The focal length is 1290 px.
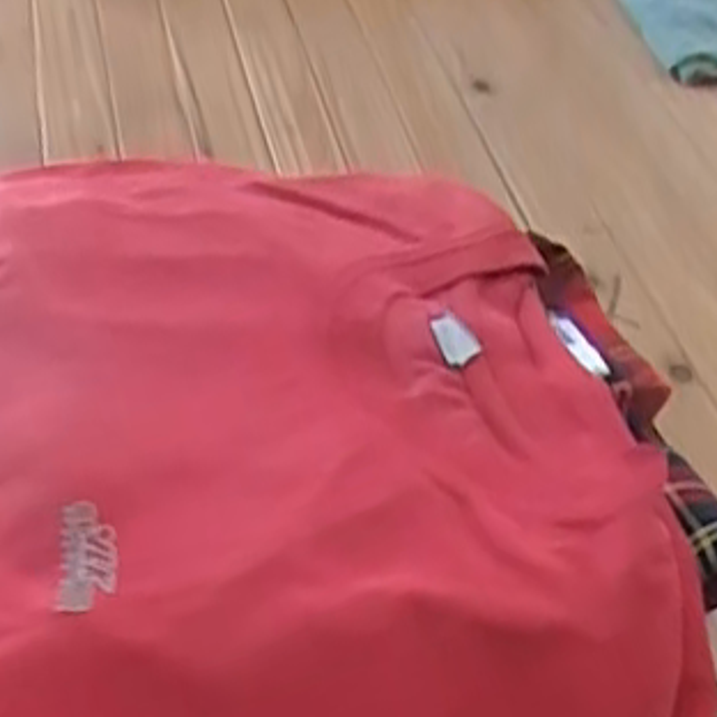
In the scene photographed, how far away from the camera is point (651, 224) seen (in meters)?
0.839

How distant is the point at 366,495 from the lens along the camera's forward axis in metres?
0.413

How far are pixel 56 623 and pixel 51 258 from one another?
185 mm

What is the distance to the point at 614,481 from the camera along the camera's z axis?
16.34 inches

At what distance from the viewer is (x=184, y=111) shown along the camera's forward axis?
42.55 inches

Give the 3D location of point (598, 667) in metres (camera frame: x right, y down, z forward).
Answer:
(0.068, 0.088, 0.362)

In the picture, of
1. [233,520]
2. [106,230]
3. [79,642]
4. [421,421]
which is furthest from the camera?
[106,230]

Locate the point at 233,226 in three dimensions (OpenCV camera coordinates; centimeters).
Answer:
(-5.4, -5.7, 56.1)

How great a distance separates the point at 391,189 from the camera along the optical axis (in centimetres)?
61.9

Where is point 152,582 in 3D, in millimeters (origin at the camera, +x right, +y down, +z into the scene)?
(-61, 67, 378)

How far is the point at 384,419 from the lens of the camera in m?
0.450

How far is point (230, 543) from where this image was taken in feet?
1.276

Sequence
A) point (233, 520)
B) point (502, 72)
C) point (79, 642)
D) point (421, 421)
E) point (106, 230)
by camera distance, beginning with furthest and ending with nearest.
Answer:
point (502, 72)
point (106, 230)
point (421, 421)
point (233, 520)
point (79, 642)

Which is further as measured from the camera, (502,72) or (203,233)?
(502,72)

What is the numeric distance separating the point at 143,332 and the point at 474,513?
161 millimetres

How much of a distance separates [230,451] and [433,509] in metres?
0.074

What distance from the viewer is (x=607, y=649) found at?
0.365 m

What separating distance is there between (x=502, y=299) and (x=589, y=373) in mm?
60

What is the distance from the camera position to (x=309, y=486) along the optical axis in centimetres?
42.0

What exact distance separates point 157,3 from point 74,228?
2.410 feet

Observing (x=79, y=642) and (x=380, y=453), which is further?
(x=380, y=453)

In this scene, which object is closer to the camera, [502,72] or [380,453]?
[380,453]

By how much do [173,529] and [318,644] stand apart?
65mm
